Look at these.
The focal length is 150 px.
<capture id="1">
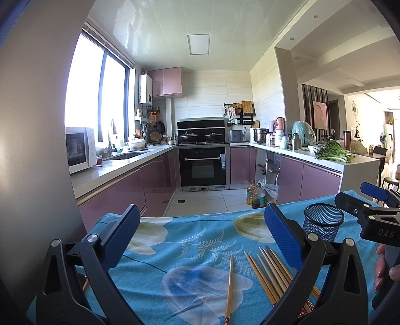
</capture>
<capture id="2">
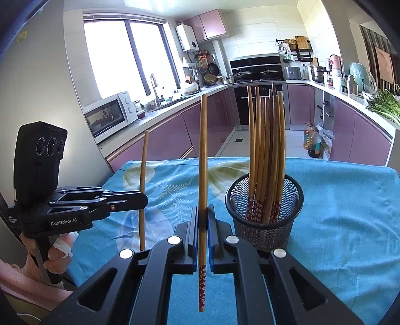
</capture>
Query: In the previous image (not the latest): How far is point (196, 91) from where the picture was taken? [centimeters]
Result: 278
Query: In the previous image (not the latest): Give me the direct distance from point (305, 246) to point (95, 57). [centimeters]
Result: 206
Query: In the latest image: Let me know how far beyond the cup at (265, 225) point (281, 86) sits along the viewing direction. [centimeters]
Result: 156
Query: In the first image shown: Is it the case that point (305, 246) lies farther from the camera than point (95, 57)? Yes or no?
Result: No
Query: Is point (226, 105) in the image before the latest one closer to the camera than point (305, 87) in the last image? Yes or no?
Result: No
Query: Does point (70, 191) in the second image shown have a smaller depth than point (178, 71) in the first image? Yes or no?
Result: Yes
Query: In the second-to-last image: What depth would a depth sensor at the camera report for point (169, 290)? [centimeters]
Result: 18
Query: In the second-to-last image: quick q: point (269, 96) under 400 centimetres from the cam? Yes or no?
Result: Yes
